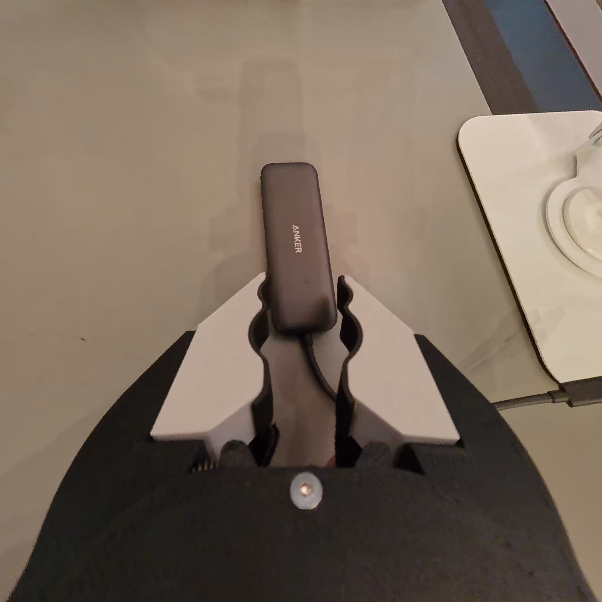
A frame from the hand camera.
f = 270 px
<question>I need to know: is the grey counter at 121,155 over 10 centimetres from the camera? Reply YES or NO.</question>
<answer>YES</answer>
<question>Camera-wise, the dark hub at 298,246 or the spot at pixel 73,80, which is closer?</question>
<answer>the dark hub at 298,246</answer>
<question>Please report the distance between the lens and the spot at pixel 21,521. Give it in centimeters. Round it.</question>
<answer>13 centimetres</answer>
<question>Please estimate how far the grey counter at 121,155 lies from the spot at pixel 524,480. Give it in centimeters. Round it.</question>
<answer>26 centimetres</answer>
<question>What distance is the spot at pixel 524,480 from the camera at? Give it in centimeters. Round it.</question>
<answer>5 centimetres</answer>
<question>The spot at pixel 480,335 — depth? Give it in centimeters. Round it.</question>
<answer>18 centimetres</answer>
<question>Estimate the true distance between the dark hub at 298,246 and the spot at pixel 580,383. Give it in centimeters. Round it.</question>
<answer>17 centimetres</answer>
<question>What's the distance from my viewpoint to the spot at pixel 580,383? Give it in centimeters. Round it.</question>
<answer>14 centimetres</answer>
